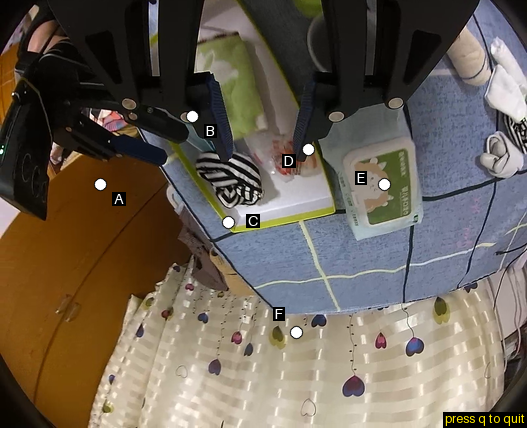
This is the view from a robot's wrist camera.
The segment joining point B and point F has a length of 62.4 centimetres.
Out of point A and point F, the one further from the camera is point A.
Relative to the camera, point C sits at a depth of 29.1 centimetres.
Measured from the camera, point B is 7.5 centimetres away.
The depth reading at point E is 15.1 centimetres.
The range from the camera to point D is 10.5 centimetres.
